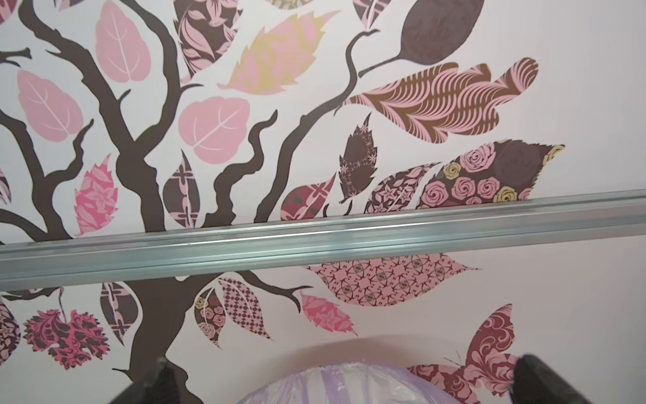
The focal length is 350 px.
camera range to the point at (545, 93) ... 11.4 inches
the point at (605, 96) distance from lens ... 11.4 inches
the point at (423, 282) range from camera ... 15.1 inches
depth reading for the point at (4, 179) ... 13.1 inches
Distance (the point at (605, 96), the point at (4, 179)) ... 21.5 inches
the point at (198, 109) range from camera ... 11.9 inches
